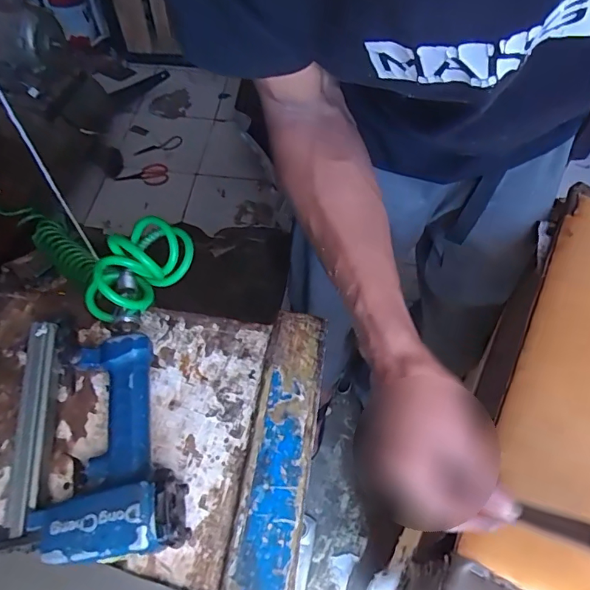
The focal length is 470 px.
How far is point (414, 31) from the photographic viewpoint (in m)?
0.238

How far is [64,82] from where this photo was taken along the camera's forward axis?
4.128 ft

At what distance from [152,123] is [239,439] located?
5.294 ft

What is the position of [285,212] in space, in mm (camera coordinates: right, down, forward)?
(-28, -252, 1435)

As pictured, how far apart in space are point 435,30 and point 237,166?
1.455 meters

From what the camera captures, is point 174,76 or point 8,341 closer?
point 8,341

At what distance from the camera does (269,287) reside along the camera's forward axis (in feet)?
4.787

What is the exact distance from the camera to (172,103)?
1.786m

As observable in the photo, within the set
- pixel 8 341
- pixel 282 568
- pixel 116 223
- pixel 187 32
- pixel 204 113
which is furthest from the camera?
pixel 204 113

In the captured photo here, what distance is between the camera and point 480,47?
0.238 meters

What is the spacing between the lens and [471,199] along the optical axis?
0.579m

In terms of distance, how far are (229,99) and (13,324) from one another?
61.55 inches

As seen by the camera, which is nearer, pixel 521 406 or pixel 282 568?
pixel 282 568

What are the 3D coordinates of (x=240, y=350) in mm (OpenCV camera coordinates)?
(-51, 53, 441)

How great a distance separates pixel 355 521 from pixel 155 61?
6.011ft

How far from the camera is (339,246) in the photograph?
1.208 ft

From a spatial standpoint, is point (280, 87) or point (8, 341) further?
point (8, 341)

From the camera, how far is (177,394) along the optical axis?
1.372 feet

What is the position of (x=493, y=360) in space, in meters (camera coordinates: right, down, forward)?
(0.260, 0.085, 0.605)

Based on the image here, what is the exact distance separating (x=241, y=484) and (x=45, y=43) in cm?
126.9

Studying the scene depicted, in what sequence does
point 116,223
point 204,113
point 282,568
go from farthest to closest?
point 204,113, point 116,223, point 282,568

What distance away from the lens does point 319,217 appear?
38.2 cm

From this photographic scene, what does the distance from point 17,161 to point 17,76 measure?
0.908 ft
